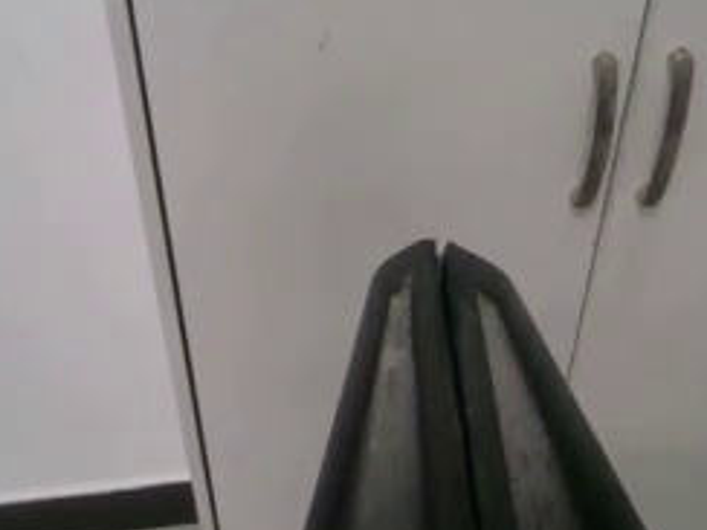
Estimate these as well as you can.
Which object has the greater depth, the spot at (659, 73) or the spot at (120, 207)?
(1) the spot at (659, 73)
(2) the spot at (120, 207)
Answer:
(2)
As seen in the photo, which lies farther from the camera: the spot at (543, 256) or the spot at (441, 30)?
(1) the spot at (543, 256)
(2) the spot at (441, 30)
Answer:
(1)
Please determine how far apart the spot at (441, 30) and the spot at (659, 73) are.
(1) 5 inches
(2) 9 inches
Answer:
(1)
The spot at (427, 88) is how far from the camera?
(1) 19 inches
(2) 11 inches
Answer:
(1)
How far back from the lens is the spot at (250, 212)?
(1) 38 inches
(2) 20 inches
Answer:
(2)
Distance, the spot at (543, 256) to the spot at (250, 212)?
(1) 7 inches
(2) 13 inches
(3) 4 inches
(4) 25 inches
Answer:
(1)
Depth of the spot at (467, 44) from the viewer?
(1) 38 inches
(2) 9 inches
(3) 4 inches
(4) 18 inches
Answer:
(4)
